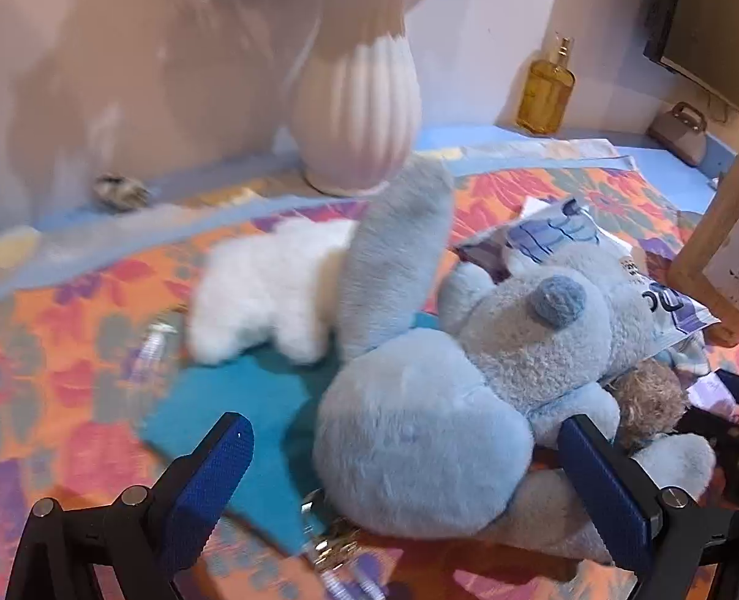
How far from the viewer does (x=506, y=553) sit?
0.115 m

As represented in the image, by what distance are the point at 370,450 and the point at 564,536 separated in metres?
0.064

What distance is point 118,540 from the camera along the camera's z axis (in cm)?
4.9

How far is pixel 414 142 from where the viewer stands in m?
0.249

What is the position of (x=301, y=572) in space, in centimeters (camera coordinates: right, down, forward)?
(-2.7, 9.9, 11.0)

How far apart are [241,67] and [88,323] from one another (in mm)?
228

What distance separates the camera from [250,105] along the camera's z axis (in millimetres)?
288

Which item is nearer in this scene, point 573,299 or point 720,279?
point 573,299

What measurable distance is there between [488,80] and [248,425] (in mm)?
417

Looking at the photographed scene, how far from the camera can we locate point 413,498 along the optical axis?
94 mm

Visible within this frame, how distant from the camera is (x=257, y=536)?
118 millimetres

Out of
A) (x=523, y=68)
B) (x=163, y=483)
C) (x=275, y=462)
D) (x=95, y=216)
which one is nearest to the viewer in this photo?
(x=163, y=483)

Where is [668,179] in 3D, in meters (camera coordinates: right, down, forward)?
(0.427, -0.180, 0.398)

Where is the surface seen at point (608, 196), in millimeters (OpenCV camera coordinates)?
(229, -103, 303)

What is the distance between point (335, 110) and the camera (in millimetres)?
210

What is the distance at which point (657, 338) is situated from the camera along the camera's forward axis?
10.7 cm

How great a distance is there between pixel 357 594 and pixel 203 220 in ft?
0.763

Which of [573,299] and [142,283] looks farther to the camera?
[142,283]

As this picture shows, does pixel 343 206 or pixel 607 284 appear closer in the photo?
pixel 607 284

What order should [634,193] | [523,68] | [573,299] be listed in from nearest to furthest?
1. [573,299]
2. [634,193]
3. [523,68]

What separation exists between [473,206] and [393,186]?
0.493 feet

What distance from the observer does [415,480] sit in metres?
0.095

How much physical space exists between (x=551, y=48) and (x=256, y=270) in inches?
16.49
